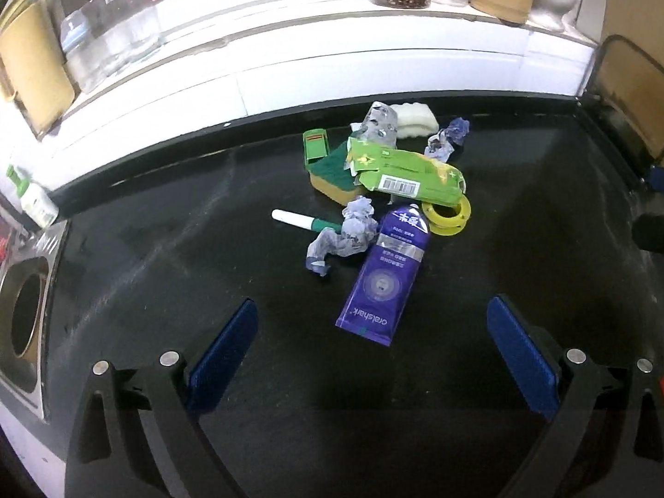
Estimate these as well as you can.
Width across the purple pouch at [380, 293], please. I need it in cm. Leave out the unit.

5.0

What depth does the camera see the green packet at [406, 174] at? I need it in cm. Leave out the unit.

27.0

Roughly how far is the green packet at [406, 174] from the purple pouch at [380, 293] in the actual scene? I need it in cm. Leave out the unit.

11.6

